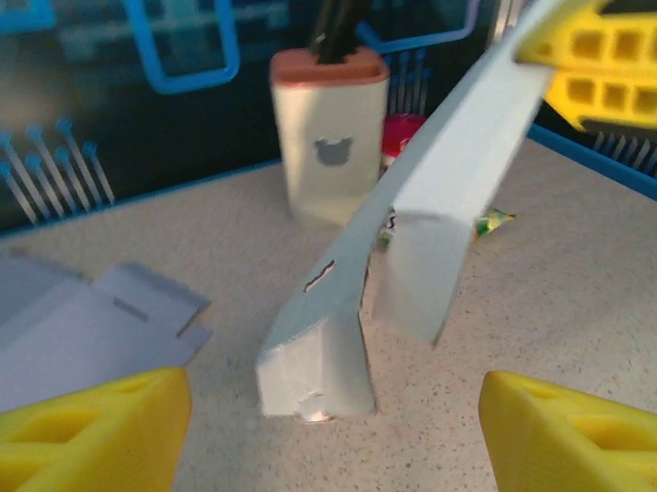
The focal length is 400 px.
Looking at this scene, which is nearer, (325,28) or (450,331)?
(450,331)

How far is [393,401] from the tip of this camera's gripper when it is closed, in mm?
298

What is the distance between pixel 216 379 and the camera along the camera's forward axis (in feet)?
1.27

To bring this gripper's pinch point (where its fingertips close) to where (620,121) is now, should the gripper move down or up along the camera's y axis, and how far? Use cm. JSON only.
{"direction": "up", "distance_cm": 8.1}

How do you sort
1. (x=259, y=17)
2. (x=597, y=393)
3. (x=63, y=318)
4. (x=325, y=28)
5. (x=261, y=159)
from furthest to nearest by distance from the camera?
(x=261, y=159) → (x=259, y=17) → (x=325, y=28) → (x=63, y=318) → (x=597, y=393)

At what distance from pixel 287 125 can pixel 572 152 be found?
560 millimetres

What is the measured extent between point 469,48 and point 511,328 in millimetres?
620

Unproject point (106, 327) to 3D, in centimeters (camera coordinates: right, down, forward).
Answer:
(-23.1, 8.5, 41.2)

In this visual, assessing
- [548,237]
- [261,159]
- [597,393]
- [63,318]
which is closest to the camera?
[597,393]

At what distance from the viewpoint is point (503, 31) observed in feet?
2.56

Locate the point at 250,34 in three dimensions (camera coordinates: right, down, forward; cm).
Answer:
(-11.7, -31.9, 59.9)

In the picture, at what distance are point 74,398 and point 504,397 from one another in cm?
8.4

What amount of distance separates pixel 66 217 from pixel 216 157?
0.25m

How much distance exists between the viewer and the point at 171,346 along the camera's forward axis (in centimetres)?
40.4

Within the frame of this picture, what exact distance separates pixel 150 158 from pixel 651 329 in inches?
27.43

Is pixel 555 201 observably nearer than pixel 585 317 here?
No

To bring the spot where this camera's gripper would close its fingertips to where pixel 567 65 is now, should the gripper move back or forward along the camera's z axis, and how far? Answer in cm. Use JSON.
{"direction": "forward", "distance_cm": 5.5}

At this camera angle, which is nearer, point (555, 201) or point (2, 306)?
point (2, 306)

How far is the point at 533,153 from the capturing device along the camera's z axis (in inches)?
27.78

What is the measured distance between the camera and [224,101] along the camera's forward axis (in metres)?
0.64

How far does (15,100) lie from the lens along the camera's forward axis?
51.0 cm

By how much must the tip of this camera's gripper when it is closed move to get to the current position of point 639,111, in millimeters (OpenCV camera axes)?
(112, -83, 51)

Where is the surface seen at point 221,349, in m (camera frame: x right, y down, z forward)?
(-0.111, 0.107, 0.413)

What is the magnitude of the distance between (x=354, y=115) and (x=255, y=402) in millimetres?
318

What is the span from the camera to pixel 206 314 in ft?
1.47

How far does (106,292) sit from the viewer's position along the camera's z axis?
44.3cm

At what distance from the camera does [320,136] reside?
0.46 meters
